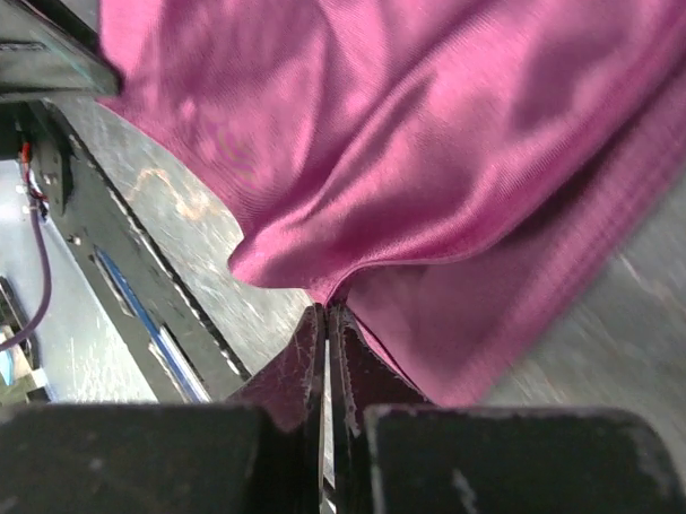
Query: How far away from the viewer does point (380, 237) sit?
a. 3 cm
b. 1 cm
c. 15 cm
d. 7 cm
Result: c
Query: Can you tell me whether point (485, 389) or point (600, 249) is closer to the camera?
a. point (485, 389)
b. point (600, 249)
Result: b
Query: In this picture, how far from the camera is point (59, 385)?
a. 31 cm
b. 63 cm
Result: b
